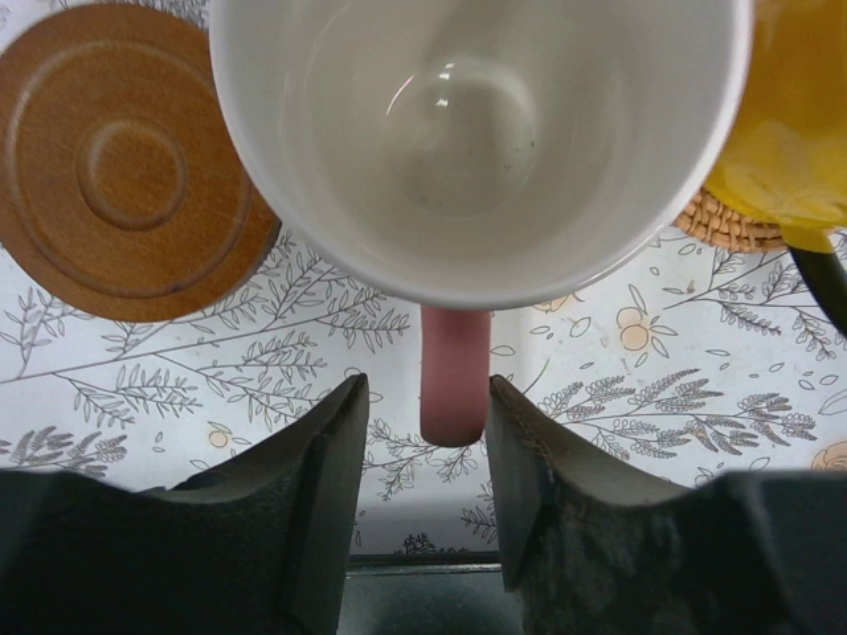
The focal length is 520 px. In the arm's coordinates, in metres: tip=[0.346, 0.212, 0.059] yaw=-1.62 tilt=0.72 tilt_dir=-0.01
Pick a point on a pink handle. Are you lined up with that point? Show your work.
Pink handle: at (457, 377)
Spot straight below the gripper: (425, 388)
Gap right in the image ≈ 0.008 m
Gap up in the image ≈ 0.013 m
Image right, in the arm's axes = (cos(yaw), sin(yaw)) = (cos(-1.62), sin(-1.62)) = (-0.049, -0.999)
Image up, in the arm's axes = (-sin(yaw), cos(yaw)) = (0.999, -0.049)
Move = gap right × image right + gap up × image up = 0.008 × (-0.049, -0.999) + 0.013 × (0.999, -0.049) = (0.013, -0.009) m
New position = tip + move = (0.346, 0.212) + (0.013, -0.009) = (0.359, 0.203) m
Length of the move = √(0.013² + (-0.009)²) = 0.016 m
Lined up (within 0.02 m)? 0.016 < 0.02, so yes
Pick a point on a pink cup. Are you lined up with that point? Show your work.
Pink cup: at (477, 132)
Spot straight below the gripper: (425, 388)
Gap right in the image ≈ 0.014 m
Gap up in the image ≈ 0.075 m
Image right, in the arm's axes = (cos(yaw), sin(yaw)) = (cos(-1.62), sin(-1.62)) = (-0.049, -0.999)
Image up, in the arm's axes = (-sin(yaw), cos(yaw)) = (0.999, -0.049)
Move = gap right × image right + gap up × image up = 0.014 × (-0.049, -0.999) + 0.075 × (0.999, -0.049) = (0.074, -0.018) m
New position = tip + move = (0.346, 0.212) + (0.074, -0.018) = (0.420, 0.194) m
Length of the move = √(0.074² + (-0.018)²) = 0.076 m
Lined up (within 0.02 m)? 0.076 ≥ 0.02, so no
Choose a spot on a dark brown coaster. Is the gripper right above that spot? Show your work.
Dark brown coaster: at (125, 159)
Spot straight below the gripper: (425, 388)
Gap right in the image ≈ -0.111 m
Gap up in the image ≈ 0.072 m
Image right, in the arm's axes = (cos(yaw), sin(yaw)) = (cos(-1.62), sin(-1.62)) = (-0.049, -0.999)
Image up, in the arm's axes = (-sin(yaw), cos(yaw)) = (0.999, -0.049)
Move = gap right × image right + gap up × image up = -0.111 × (-0.049, -0.999) + 0.072 × (0.999, -0.049) = (0.077, 0.107) m
New position = tip + move = (0.346, 0.212) + (0.077, 0.107) = (0.423, 0.319) m
Length of the move = √(0.077² + 0.107²) = 0.132 m
Lined up (within 0.02 m)? 0.132 ≥ 0.02, so no
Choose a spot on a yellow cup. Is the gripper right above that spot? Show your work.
Yellow cup: at (794, 119)
Spot straight below the gripper: (425, 388)
Gap right in the image ≈ 0.084 m
Gap up in the image ≈ 0.069 m
Image right, in the arm's axes = (cos(yaw), sin(yaw)) = (cos(-1.62), sin(-1.62)) = (-0.049, -0.999)
Image up, in the arm's axes = (-sin(yaw), cos(yaw)) = (0.999, -0.049)
Move = gap right × image right + gap up × image up = 0.084 × (-0.049, -0.999) + 0.069 × (0.999, -0.049) = (0.065, -0.087) m
New position = tip + move = (0.346, 0.212) + (0.065, -0.087) = (0.411, 0.125) m
Length of the move = √(0.065² + (-0.087)²) = 0.109 m
Lined up (within 0.02 m)? 0.109 ≥ 0.02, so no
